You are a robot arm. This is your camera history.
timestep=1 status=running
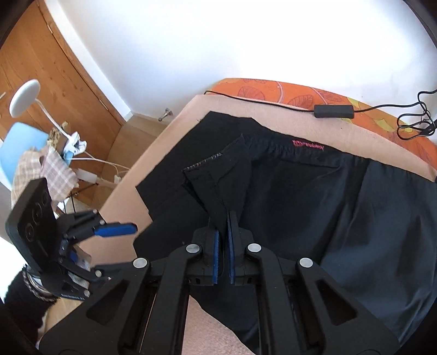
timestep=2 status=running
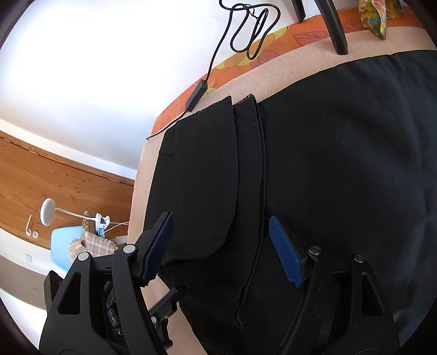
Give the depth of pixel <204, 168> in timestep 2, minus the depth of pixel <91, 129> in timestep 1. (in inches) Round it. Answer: -31 inches.
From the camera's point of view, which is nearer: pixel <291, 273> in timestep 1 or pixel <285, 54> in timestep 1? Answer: Pixel <291, 273> in timestep 1.
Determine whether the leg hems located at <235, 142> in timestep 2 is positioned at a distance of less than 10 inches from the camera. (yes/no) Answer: Yes.
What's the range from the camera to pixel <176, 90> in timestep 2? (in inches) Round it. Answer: 15 inches.
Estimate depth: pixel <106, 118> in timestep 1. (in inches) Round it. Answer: 42 inches.
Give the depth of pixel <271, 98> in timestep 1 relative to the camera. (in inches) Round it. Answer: 11 inches.
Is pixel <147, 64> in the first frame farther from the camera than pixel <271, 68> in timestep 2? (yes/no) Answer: Yes.
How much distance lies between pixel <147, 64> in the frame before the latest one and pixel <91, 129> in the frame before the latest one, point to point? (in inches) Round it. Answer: 32 inches.
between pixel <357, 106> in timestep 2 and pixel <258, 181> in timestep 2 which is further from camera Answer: Pixel <258, 181> in timestep 2.
